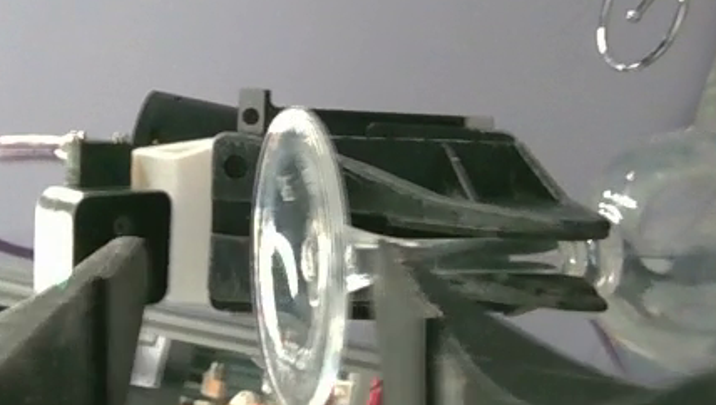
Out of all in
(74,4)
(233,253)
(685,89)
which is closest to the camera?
(233,253)

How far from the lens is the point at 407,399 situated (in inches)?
3.80

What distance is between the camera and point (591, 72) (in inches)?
33.89

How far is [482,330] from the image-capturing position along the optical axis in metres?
0.093

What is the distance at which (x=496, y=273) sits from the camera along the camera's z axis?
0.190m

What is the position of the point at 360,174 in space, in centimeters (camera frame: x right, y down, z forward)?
(0.0, -0.8, 21.3)

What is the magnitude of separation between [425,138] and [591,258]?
7.7 cm

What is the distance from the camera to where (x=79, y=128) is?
836 millimetres

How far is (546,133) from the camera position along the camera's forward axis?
87.8 cm

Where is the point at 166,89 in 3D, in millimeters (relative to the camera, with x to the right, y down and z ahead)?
(-228, -134, 837)

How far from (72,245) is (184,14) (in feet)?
2.074

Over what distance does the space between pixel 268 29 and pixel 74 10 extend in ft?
0.741

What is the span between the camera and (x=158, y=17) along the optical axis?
807mm

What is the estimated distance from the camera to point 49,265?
23.9cm

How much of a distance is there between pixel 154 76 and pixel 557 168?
0.492m

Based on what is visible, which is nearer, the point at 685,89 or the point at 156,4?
the point at 156,4

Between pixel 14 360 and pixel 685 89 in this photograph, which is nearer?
pixel 14 360

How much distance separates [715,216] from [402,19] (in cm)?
67.1

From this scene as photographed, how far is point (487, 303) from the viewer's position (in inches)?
7.63

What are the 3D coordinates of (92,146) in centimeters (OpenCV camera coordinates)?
(-9.1, -1.9, 24.0)

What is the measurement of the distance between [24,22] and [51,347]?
2.709ft

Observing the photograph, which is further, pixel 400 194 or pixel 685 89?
pixel 685 89

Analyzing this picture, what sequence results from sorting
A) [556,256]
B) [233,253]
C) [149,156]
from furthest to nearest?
[149,156]
[233,253]
[556,256]
